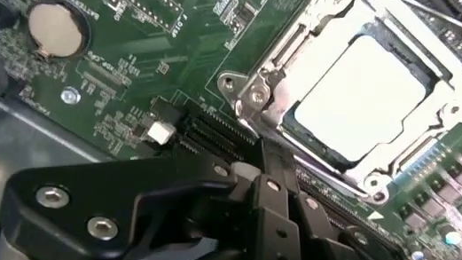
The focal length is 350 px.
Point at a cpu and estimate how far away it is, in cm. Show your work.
Location: (364, 92)
Edge pixels: (326, 144), (399, 60)
Size in pixels = √((399 - 326)² + (144 - 60)²) = 111 px
Physical size ≈ 4.4 cm
Distance from the camera = focal length · physical size / size in pixels = 350 · 4.4 / 111 = 13.9 cm
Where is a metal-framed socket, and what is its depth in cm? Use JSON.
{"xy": [269, 89], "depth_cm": 14.6}
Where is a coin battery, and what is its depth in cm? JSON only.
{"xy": [58, 27], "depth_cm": 13.5}
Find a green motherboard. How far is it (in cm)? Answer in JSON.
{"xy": [133, 74], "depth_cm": 15.0}
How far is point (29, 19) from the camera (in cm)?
13.4
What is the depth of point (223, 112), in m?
0.158
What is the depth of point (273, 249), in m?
0.087
